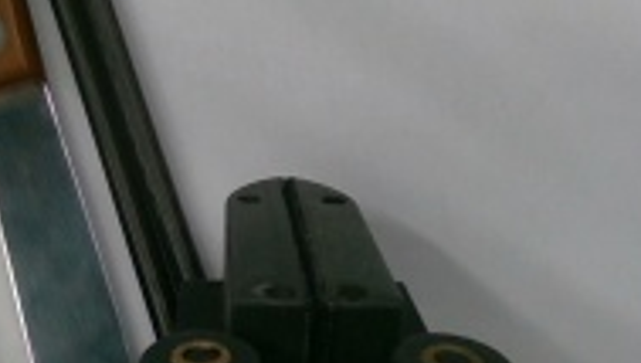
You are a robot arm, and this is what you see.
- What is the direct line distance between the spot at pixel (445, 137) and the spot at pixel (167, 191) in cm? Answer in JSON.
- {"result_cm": 4.6}
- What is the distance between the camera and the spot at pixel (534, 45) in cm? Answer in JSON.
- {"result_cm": 13.1}
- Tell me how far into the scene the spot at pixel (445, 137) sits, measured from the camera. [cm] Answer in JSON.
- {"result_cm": 12.3}
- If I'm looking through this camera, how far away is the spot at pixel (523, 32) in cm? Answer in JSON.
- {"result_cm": 13.1}
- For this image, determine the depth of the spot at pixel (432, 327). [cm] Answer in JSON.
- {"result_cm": 11.5}
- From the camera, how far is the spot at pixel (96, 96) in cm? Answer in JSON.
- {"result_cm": 11.9}
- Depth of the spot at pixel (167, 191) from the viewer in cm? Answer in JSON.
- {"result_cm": 11.7}
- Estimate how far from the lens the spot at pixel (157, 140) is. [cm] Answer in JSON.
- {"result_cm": 11.9}
